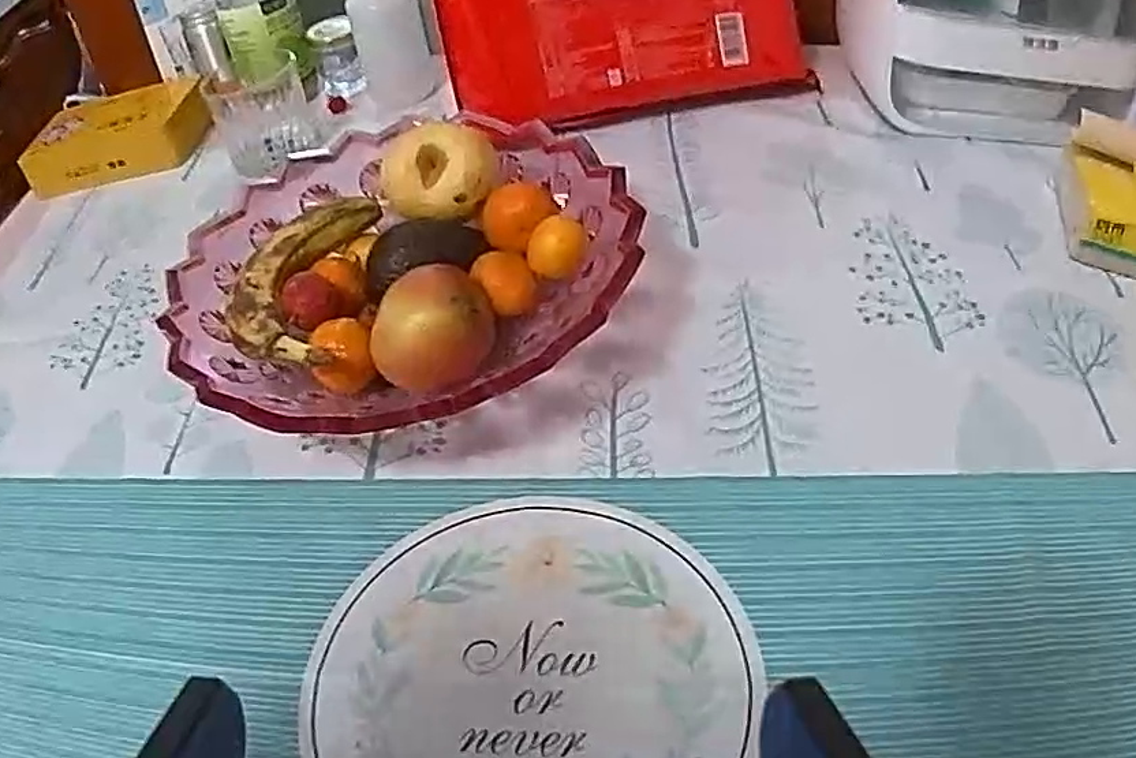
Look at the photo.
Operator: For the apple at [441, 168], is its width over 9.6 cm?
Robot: no
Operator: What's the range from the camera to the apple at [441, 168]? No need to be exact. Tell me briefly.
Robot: The depth is 48 cm.
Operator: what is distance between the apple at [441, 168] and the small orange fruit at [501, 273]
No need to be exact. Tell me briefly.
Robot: Around 8 cm, point to point.
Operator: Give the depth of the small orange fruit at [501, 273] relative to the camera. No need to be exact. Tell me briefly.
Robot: I'd say 46 cm.
